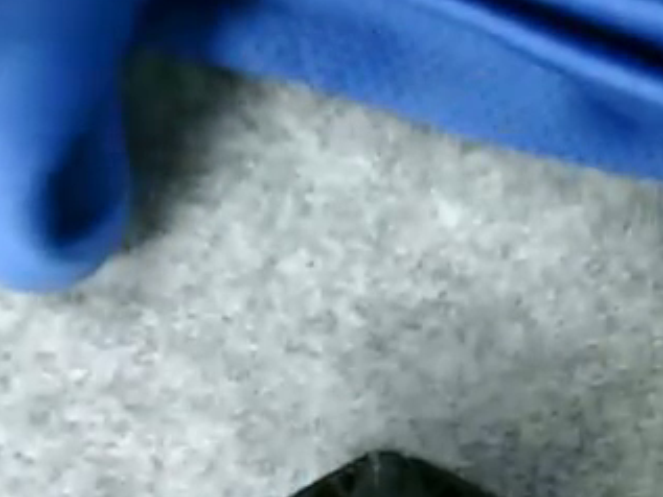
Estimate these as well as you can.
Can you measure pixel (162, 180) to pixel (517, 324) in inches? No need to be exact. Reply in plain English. Roughly 2 inches.
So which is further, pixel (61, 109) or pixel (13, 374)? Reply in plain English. That would be pixel (13, 374).
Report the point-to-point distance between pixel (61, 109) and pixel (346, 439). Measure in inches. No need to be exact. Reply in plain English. Roughly 2 inches in a straight line.
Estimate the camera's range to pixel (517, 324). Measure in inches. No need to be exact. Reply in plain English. 5 inches or so.
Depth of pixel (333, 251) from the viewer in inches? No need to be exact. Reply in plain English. Depth: 5 inches.
